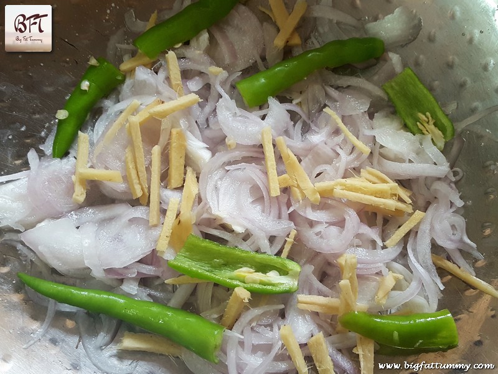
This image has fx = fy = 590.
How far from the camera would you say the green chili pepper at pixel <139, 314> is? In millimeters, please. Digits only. 172
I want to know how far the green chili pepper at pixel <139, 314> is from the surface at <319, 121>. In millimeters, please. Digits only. 80
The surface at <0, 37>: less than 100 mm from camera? No
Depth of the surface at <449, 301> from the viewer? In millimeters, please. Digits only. 181
